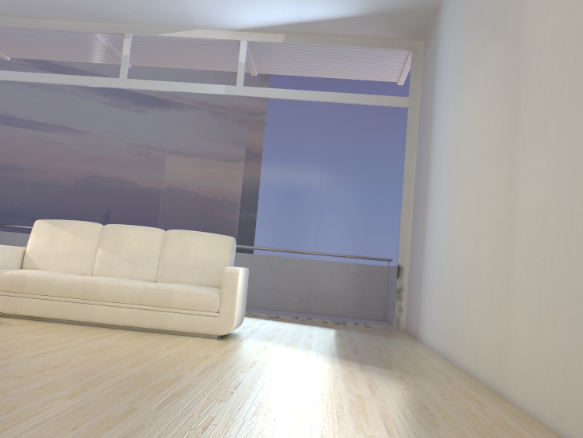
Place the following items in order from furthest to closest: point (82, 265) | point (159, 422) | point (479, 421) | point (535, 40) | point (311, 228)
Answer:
1. point (311, 228)
2. point (82, 265)
3. point (535, 40)
4. point (479, 421)
5. point (159, 422)

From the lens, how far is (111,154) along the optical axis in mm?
13920

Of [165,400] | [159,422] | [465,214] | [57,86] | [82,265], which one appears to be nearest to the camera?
[159,422]

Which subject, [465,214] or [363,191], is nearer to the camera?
[465,214]

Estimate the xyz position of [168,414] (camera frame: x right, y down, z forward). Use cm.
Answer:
(-46, 73, 261)

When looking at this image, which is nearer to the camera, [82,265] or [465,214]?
[465,214]

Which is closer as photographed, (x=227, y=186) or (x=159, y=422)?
(x=159, y=422)

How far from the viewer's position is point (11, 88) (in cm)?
1270

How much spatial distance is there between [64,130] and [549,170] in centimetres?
1155

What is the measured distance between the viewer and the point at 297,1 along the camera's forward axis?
7668 mm

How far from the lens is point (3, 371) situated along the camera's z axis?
3139 mm

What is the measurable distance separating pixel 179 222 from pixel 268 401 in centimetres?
581

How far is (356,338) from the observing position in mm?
6743

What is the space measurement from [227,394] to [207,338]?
2317 millimetres

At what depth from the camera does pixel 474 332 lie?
4.72 metres

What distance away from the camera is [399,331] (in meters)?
8.29

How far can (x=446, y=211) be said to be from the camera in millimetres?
6150

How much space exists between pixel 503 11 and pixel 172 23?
5175 mm

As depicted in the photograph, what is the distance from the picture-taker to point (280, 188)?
8.66 m

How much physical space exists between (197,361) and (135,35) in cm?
602

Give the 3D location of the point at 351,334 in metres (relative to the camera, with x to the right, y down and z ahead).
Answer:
(0.61, 1.17, 7.15)

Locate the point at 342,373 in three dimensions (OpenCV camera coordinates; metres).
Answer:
(0.30, 0.92, 4.20)

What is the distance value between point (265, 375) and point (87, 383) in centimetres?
108
